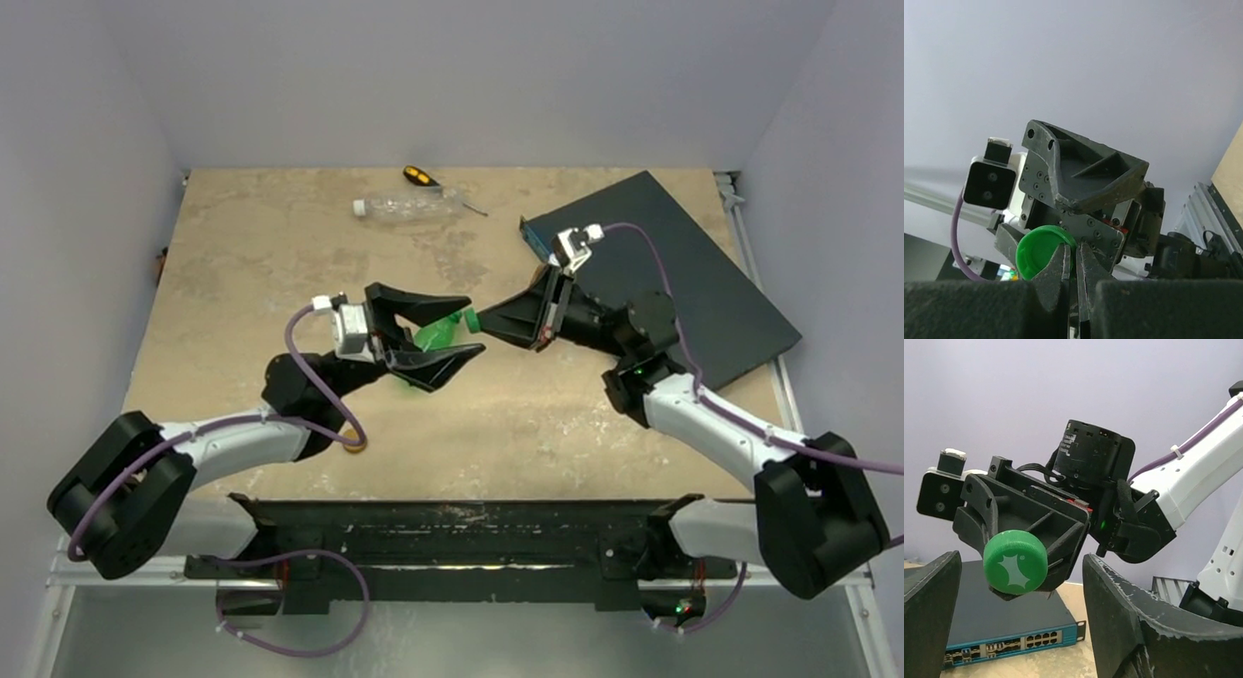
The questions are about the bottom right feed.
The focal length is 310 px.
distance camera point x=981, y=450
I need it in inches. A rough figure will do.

about 29 inches

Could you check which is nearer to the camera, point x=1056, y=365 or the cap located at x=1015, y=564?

the cap located at x=1015, y=564

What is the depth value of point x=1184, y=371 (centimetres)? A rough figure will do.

about 64 centimetres

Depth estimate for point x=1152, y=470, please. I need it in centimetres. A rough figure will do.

about 37 centimetres

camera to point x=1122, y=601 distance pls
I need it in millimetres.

about 90 millimetres

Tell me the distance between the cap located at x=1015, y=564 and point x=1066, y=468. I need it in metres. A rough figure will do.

about 0.17 metres

